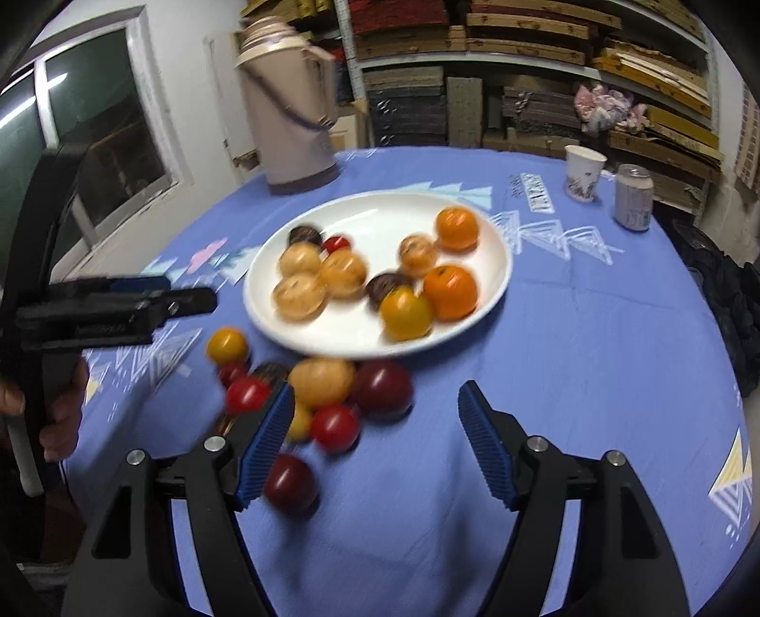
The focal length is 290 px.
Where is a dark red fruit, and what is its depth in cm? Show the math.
Position in the image: (383, 387)
Endpoints: (352, 385), (413, 393)
Apparent size = sqrt((413 - 352)^2 + (393 - 385)^2) = 62 px
Physical size ≈ 3.8 cm
Depth = focal length * physical size / apparent size = 290 * 3.8 / 62 = 17.8 cm
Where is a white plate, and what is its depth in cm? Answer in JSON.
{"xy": [380, 219], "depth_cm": 35.7}
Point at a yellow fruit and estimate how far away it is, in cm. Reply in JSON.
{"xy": [227, 345], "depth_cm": 21.6}
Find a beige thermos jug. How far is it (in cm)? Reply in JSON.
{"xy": [290, 109], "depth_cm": 39.7}
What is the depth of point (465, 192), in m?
0.420
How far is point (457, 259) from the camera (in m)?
0.286
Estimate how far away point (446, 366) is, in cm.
21.0
